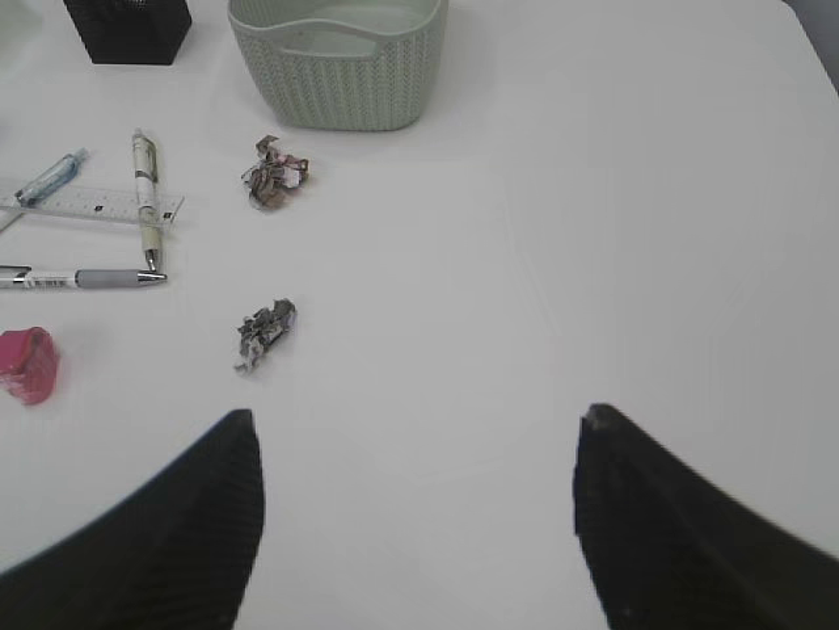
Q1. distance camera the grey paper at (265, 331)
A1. 38.5 centimetres.

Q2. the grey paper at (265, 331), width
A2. 2.4 centimetres.

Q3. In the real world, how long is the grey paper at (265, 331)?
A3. 4.7 centimetres.

